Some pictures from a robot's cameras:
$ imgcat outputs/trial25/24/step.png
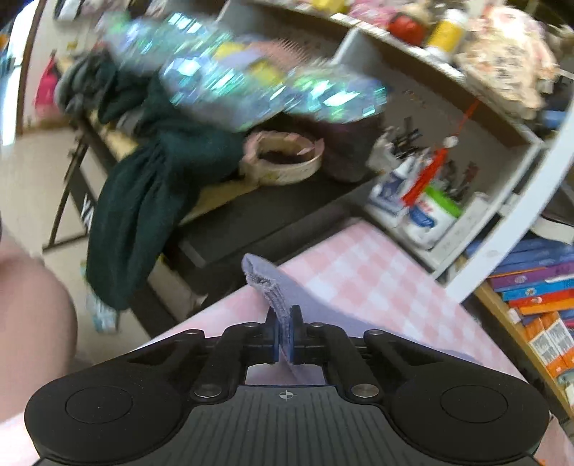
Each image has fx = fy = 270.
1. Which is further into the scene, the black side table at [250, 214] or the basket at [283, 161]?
basket
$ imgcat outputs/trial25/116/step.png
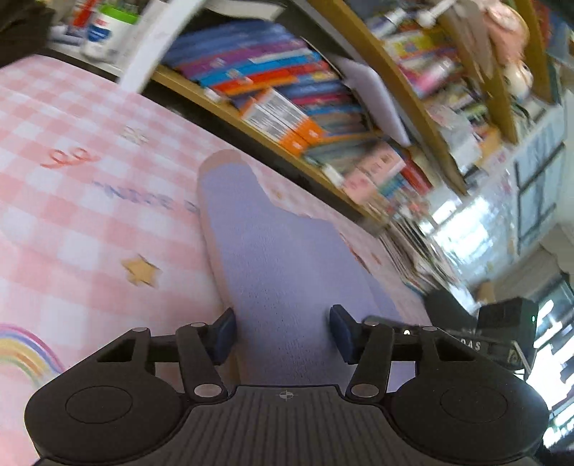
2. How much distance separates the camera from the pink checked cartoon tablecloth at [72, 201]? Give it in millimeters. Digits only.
148
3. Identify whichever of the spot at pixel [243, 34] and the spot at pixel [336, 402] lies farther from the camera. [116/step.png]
spot at pixel [243, 34]
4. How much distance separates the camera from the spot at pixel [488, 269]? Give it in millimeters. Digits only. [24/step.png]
332
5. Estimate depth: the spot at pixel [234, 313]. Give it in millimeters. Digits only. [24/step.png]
191
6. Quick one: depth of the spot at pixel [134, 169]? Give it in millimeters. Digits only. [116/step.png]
222
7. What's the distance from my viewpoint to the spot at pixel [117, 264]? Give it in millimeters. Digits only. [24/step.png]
189
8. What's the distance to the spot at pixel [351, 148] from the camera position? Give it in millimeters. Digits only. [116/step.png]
623
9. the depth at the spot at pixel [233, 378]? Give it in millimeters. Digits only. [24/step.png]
65
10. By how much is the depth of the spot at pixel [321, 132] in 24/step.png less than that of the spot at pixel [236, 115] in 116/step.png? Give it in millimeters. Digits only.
136
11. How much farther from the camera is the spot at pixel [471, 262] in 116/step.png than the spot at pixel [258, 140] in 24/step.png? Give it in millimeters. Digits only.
1786
